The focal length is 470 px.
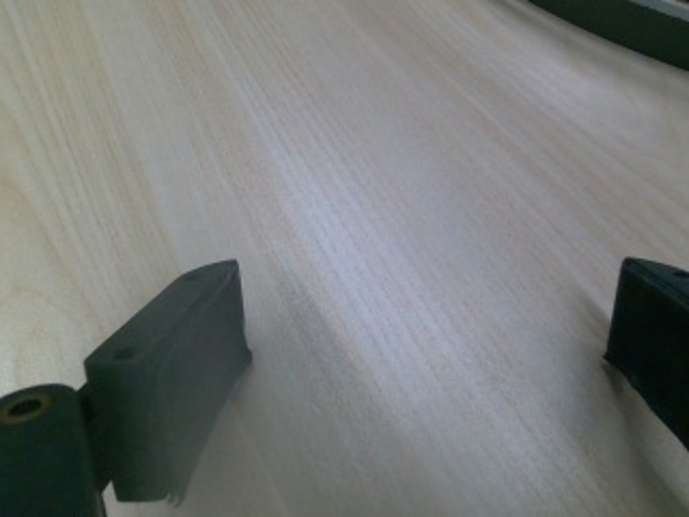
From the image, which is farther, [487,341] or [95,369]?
[487,341]

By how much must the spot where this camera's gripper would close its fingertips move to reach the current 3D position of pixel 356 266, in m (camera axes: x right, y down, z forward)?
(-0.016, -0.005, 0.002)

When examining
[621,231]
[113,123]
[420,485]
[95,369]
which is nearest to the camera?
[95,369]

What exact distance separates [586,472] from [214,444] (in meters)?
0.074

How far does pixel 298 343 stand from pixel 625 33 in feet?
0.442

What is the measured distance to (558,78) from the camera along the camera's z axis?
13.6 centimetres

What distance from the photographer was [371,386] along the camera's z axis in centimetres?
9.9

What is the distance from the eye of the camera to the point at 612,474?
86mm

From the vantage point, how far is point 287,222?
12.1 cm

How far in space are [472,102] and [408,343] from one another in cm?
7.6

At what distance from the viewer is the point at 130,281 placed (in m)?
0.118

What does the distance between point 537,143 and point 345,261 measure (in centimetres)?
6.3

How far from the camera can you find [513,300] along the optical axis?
10.5cm

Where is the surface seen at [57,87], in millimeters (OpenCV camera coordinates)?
(-89, -54, 153)

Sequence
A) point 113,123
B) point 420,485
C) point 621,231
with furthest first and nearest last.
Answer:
point 113,123, point 621,231, point 420,485

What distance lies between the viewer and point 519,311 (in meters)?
0.103

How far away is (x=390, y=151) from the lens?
129 mm

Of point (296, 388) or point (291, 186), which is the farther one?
point (291, 186)

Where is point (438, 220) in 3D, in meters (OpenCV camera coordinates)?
(0.024, -0.010, 0.117)

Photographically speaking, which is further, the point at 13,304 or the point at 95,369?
the point at 13,304

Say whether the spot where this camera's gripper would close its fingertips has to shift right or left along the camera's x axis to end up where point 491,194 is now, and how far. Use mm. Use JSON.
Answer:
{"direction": "right", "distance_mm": 20}

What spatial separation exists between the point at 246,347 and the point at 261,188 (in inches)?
1.73

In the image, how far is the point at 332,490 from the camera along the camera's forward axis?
9.1cm

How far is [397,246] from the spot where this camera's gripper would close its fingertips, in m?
0.011

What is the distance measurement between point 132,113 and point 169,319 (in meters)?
0.097

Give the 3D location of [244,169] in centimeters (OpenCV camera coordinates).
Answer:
(-2.7, -2.4, 13.1)

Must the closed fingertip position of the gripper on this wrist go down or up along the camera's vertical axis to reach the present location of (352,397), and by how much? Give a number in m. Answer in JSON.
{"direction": "down", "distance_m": 0.023}
